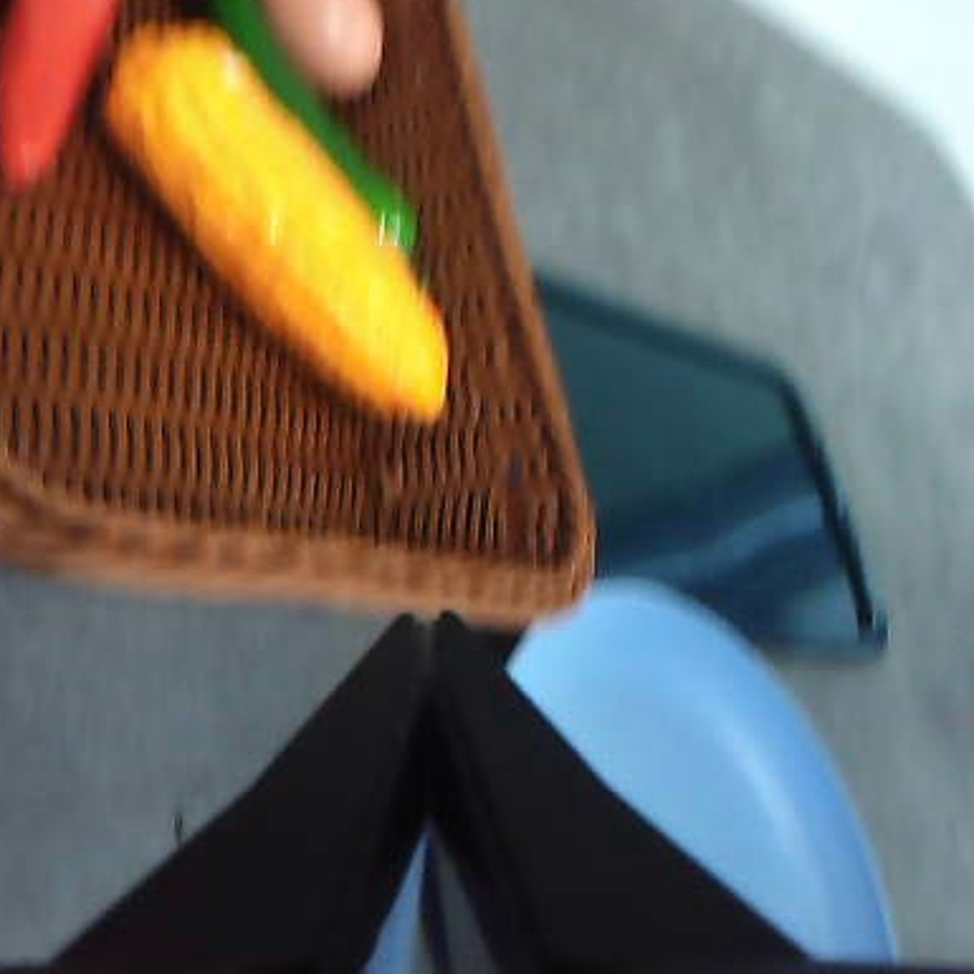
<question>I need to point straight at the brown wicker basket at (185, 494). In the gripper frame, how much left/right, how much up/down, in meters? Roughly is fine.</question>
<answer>Shift 0.07 m left and 0.07 m down.</answer>
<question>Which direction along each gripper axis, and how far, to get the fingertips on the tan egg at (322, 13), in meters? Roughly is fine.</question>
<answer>Move the gripper 0.04 m left, 0.05 m up and 0.32 m forward.</answer>
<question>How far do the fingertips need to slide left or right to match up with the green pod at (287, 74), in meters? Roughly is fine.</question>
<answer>Probably 0.05 m left.</answer>
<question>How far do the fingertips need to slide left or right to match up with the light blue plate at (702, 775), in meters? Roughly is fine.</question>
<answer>Probably 0.10 m right.</answer>
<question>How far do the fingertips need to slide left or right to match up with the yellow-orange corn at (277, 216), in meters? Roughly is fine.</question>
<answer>Probably 0.04 m left.</answer>
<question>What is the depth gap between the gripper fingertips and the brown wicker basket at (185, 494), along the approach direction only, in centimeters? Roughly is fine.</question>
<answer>17 cm forward.</answer>
